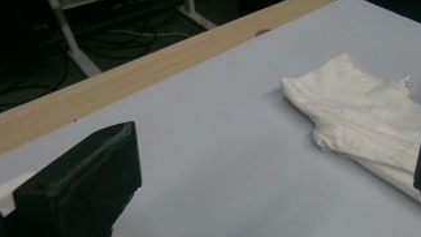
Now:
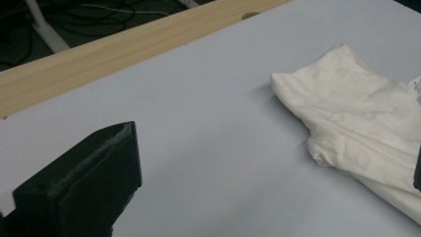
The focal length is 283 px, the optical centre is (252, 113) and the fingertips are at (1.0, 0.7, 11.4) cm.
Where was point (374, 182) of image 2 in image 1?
[368, 161]
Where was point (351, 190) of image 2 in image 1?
[350, 170]
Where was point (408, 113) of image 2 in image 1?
[399, 107]
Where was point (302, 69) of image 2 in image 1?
[307, 74]
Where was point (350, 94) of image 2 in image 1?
[349, 93]
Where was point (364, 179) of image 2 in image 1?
[359, 159]
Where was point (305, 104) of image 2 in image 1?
[310, 102]
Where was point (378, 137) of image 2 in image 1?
[372, 126]
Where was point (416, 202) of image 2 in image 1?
[402, 175]
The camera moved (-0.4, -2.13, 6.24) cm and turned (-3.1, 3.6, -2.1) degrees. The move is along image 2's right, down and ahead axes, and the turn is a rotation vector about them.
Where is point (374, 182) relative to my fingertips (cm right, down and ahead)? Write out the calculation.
In image 1: (368, 161)
Lens distortion: small
With the camera's turn undone = (368, 161) rotated by (3.1, -3.6, 2.1) degrees = (345, 148)
Shift in y = 148 - 182 = -34 px
Pixels from centre = 148 - 113 = 35 px
Depth = (focal length * move down - pixels from centre * move ahead) / shift = (283 * (-2.13) - 35 * 6.24) / (-34) = (-602.79 - 218.4) / (-34) = -821.19 / (-34) = 24.2 cm
Right of the camera = (x - centre x) * depth / focal length = (374 - 252) * 24.2 / 283 = 10.4 cm
Down from the camera = (y - centre y) * depth / focal length = (182 - 113) * 24.2 / 283 = 5.9 cm
Offset = (right, down, depth) - fingertips = (10.4, 5.9, 24.2) - (1.0, 0.7, 11.4) = (9.4, 5.2, 12.8) cm
Would the fingertips close on that exact spot? no
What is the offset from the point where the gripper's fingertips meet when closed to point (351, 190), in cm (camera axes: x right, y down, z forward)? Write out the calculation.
In image 1: (350, 170)
Lens distortion: small
With the camera's turn undone = (350, 170) rotated by (3.1, -3.6, 2.1) degrees = (328, 156)
Shift in y = 156 - 190 = -34 px
Pixels from centre = 156 - 113 = 43 px
Depth = (focal length * move down - pixels from centre * move ahead) / shift = (283 * (-2.13) - 43 * 6.24) / (-34) = (-602.79 - 268.32) / (-34) = -871.11 / (-34) = 25.6 cm
Right of the camera = (x - centre x) * depth / focal length = (351 - 252) * 25.6 / 283 = 9.0 cm
Down from the camera = (y - centre y) * depth / focal length = (190 - 113) * 25.6 / 283 = 7.0 cm
Offset = (right, down, depth) - fingertips = (9.0, 7.0, 25.6) - (1.0, 0.7, 11.4) = (8.0, 6.3, 14.2) cm
Would the fingertips close on that exact spot? no
